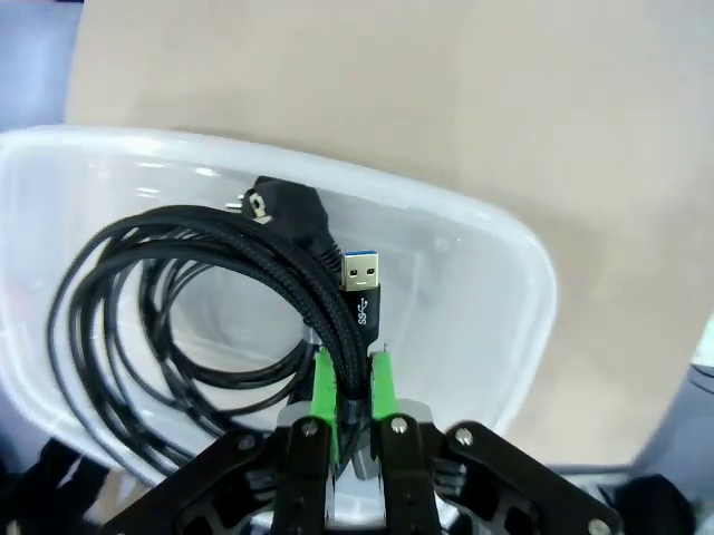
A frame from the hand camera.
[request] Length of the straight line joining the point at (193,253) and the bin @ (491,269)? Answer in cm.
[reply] 20.4
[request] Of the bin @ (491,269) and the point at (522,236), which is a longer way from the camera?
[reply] bin @ (491,269)
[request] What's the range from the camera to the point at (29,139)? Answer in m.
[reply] 0.161
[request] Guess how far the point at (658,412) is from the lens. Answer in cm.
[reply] 30.2
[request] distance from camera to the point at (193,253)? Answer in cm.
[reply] 14.0
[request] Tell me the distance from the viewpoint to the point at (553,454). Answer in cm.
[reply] 32.4
